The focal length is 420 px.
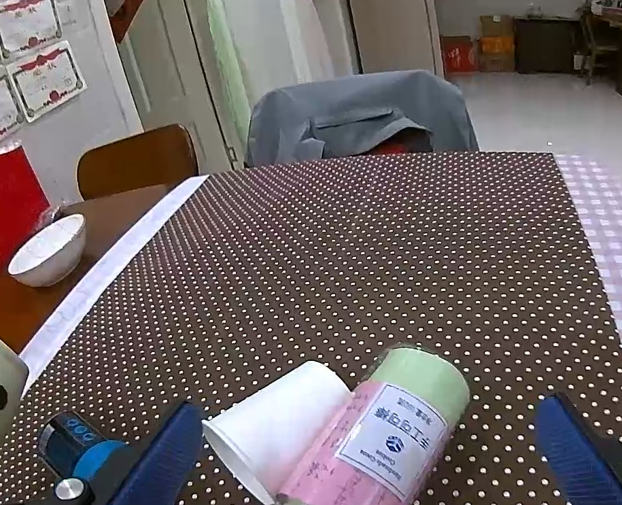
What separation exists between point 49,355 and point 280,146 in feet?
2.169

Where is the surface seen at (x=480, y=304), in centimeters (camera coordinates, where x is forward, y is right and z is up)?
(34.4, 14.7, -4.4)

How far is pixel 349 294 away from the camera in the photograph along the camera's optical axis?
1.307 ft

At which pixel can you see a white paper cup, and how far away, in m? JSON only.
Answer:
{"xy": [279, 427], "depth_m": 0.229}

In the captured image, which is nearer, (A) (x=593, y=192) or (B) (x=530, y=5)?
(A) (x=593, y=192)

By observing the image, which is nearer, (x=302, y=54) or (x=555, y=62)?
(x=302, y=54)

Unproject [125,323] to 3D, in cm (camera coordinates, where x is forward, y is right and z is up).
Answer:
(45.2, -21.8, -7.7)

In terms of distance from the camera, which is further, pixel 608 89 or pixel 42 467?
pixel 608 89

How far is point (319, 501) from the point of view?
17.6 centimetres

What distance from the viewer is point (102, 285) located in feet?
1.772

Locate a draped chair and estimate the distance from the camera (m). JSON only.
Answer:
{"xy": [361, 117], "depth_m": 0.863}

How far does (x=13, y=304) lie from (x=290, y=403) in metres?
0.610

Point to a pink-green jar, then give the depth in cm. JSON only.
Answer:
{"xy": [374, 461], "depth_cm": 19.0}

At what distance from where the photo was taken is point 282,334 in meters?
0.374

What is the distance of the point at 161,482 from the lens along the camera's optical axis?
8.4cm

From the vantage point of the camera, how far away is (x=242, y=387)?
1.094 ft

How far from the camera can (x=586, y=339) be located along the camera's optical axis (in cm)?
27.7

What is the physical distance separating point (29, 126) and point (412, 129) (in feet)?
3.626

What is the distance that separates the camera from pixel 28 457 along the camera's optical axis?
1.028ft

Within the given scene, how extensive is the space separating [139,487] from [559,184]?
1.807 ft
